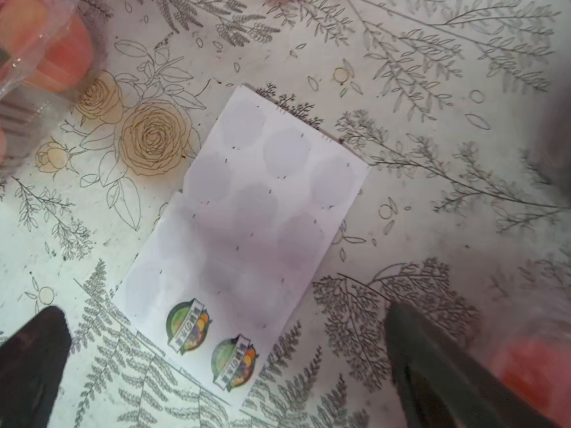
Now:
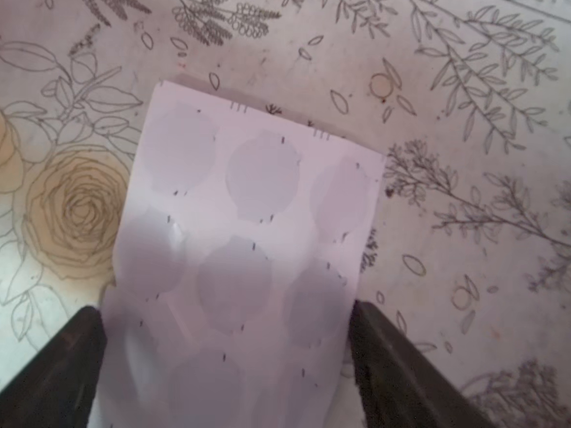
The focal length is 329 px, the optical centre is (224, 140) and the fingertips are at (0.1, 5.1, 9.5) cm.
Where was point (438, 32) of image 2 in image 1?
[381, 44]
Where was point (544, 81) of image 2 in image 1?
[452, 77]
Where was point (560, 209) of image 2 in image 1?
[459, 160]
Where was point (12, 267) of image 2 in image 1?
[110, 166]
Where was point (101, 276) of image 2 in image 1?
[159, 176]
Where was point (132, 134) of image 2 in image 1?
[186, 95]
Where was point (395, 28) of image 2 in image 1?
[352, 40]
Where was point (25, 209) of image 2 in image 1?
[121, 133]
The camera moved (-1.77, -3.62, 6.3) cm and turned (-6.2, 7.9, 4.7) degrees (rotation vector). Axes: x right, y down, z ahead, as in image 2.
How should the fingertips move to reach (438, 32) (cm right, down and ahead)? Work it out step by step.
Same point in image 1: (381, 44)
Lens distortion: small
Corrected for the turn = (381, 44) rotated by (6.2, -7.9, -4.7) degrees = (324, -1)
Shift in x = 324 - 438 = -114 px
Pixels from centre = 324 - 224 = 100 px
Depth = (focal length * move right - pixels from centre * move ahead) / shift = (329 * (-1.77) - 100 * 6.3) / (-114) = (-582.33 - 630) / (-114) = -1212.33 / (-114) = 10.6 cm
Right of the camera ≈ 6.9 cm
Down from the camera ≈ -3.2 cm
From the fingertips = (right, down, depth) - fingertips = (6.9, -3.2, 10.6) - (0.1, 5.1, 9.5) = (6.8, -8.3, 1.1) cm
Between the fingers? no
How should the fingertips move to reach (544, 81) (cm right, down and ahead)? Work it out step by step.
Same point in image 1: (452, 77)
Lens distortion: small
Corrected for the turn = (452, 77) rotated by (6.2, -7.9, -4.7) degrees = (389, 30)
Shift in x = 389 - 544 = -155 px
Pixels from centre = 389 - 224 = 165 px
Depth = (focal length * move right - pixels from centre * move ahead) / shift = (329 * (-1.77) - 165 * 6.3) / (-155) = (-582.33 - 1039.5) / (-155) = -1621.83 / (-155) = 10.5 cm
Right of the camera = (x - centre x) * depth / focal length = (544 - 224) * 10.5 / 329 = 10.2 cm
Down from the camera = (y - centre y) * depth / focal length = (81 - 140) * 10.5 / 329 = -1.9 cm
From the fingertips = (right, down, depth) - fingertips = (10.2, -1.9, 10.5) - (0.1, 5.1, 9.5) = (10.1, -7.0, 1.0) cm
Between the fingers? no
